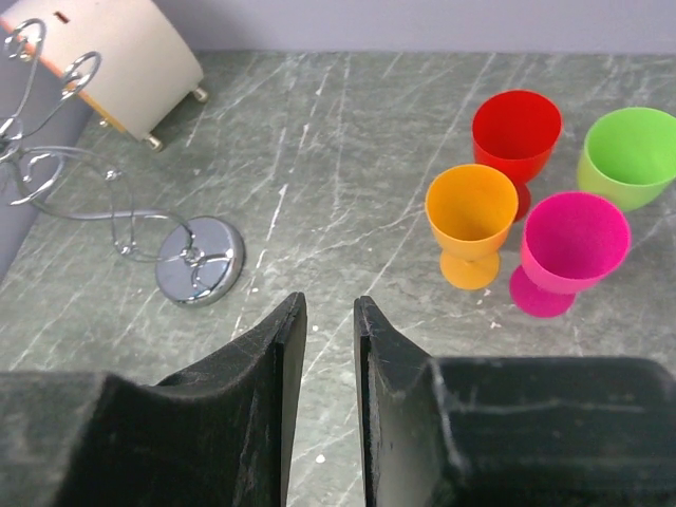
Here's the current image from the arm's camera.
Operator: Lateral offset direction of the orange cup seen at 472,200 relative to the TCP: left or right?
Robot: right
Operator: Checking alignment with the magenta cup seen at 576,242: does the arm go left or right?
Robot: right
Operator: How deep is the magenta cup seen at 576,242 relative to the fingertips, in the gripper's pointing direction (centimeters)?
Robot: 18.7 cm
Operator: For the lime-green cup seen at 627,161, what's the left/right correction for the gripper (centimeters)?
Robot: right by 29.4 cm
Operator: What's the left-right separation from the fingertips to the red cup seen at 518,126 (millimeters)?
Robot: right by 190 mm
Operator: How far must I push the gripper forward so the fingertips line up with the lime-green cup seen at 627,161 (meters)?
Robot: 0.261 m
